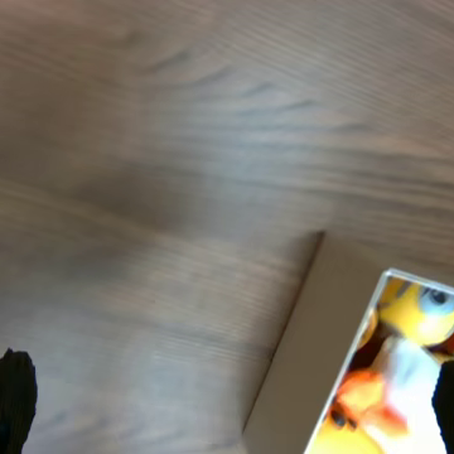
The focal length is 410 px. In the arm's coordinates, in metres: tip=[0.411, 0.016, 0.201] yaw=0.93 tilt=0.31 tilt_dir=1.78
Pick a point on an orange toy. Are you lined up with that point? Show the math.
Orange toy: pixel (349, 434)
Going straight down, the gripper lands at: (177, 211)
Offset right in the image ≈ 0.117 m
Offset up in the image ≈ -0.157 m
Image right, in the arm's axes = (cos(yaw), sin(yaw)) = (cos(0.93), sin(0.93)) = (0.598, 0.802)
Image up, in the arm's axes = (-sin(yaw), cos(yaw)) = (-0.802, 0.598)
Move = offset right × image right + offset up × image up = 0.117 × (0.598, 0.802) + (-0.157) × (-0.802, 0.598) = (0.196, 0.000) m
Goal = tip + move = (0.411, 0.016) + (0.196, 0.000) = (0.607, 0.016) m
Length of the move = √(0.196² + 0.000²) = 0.196 m
Lined up (within 0.02 m)? 0.196 ≥ 0.02, so no
